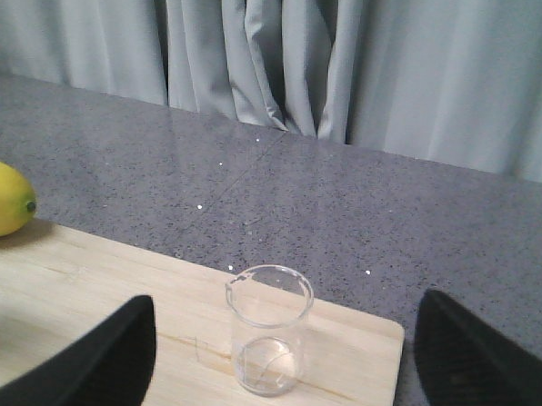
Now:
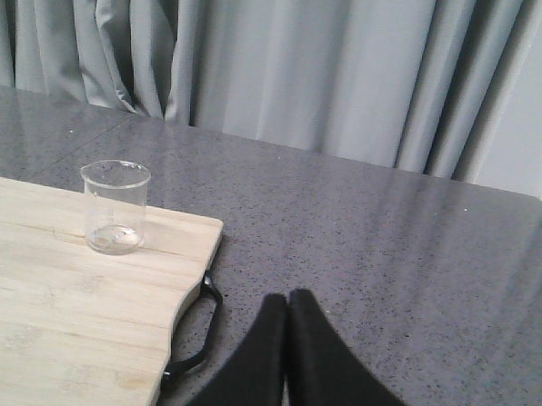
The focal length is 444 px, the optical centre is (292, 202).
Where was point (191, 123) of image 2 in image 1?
[347, 140]
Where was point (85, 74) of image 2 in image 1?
[234, 89]
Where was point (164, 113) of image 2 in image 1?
[317, 130]
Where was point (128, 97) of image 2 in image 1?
[279, 113]
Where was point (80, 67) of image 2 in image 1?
[230, 82]
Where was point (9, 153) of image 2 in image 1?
[158, 202]
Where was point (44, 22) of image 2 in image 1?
[193, 37]
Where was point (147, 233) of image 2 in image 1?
[307, 352]
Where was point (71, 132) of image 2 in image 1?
[220, 165]
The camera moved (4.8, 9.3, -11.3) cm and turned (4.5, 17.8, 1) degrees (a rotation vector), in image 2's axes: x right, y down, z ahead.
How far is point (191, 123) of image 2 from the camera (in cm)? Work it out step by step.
Match in image 1: (347, 140)
Lens distortion: small
Corrected for the turn = (347, 140) rotated by (-4.5, -17.8, -1) degrees = (207, 175)
Disparity in y = 175 - 123 = 52 px
Pixels from centre = 175 - 202 = -27 px
Depth = (focal length · move down - pixels from centre · move ahead) / disparity = (444 · 9.3 - (-27) · (-11.3)) / 52 = (4129.2 - 305.1) / 52 = 3824.1 / 52 = 73.5 cm
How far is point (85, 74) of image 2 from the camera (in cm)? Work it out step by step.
Match in image 1: (234, 89)
Lens distortion: small
Corrected for the turn = (234, 89) rotated by (-4.5, -17.8, -1) degrees = (83, 119)
Disparity in y = 119 - 74 = 45 px
Pixels from centre = 119 - 202 = -83 px
Depth = (focal length · move down - pixels from centre · move ahead) / disparity = (444 · 9.3 - (-83) · (-11.3)) / 45 = (4129.2 - 937.9) / 45 = 3191.3 / 45 = 70.9 cm
